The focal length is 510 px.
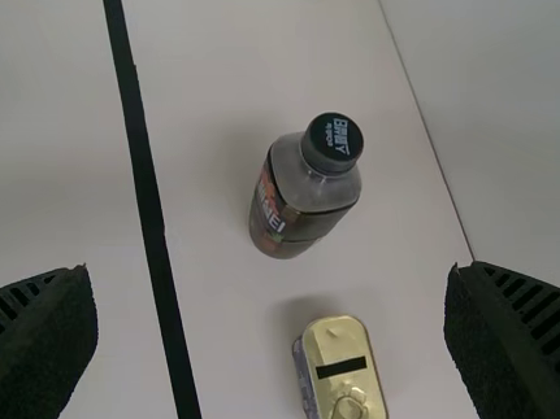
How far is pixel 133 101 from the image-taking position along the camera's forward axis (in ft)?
1.663

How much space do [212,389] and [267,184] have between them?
174mm

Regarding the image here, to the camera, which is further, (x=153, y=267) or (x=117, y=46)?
(x=117, y=46)

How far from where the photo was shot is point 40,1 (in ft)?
1.741

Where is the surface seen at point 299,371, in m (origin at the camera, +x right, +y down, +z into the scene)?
(0.016, 0.137, 0.422)

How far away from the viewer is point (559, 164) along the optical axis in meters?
0.416

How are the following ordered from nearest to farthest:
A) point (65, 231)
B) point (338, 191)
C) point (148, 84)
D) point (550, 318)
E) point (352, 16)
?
point (550, 318) < point (338, 191) < point (65, 231) < point (148, 84) < point (352, 16)

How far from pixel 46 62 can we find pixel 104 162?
0.389ft

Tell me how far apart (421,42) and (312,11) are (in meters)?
0.133

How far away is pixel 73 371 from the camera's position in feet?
0.340

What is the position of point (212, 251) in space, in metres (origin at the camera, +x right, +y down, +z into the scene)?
(-0.060, 0.038, 0.461)

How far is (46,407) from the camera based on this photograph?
0.091 metres

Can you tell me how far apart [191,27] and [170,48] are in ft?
0.122

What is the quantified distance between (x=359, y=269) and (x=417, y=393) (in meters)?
0.127

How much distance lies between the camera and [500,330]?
8.5 centimetres

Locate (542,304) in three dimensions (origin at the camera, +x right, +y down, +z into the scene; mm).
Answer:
(48, 17, 90)

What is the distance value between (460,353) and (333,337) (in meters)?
0.309

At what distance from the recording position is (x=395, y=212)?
52.3cm

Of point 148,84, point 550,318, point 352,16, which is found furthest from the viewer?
point 352,16

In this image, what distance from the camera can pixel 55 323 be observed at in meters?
0.097

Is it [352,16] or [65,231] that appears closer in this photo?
[65,231]

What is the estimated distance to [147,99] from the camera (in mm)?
512

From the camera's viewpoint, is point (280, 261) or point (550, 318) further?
point (280, 261)
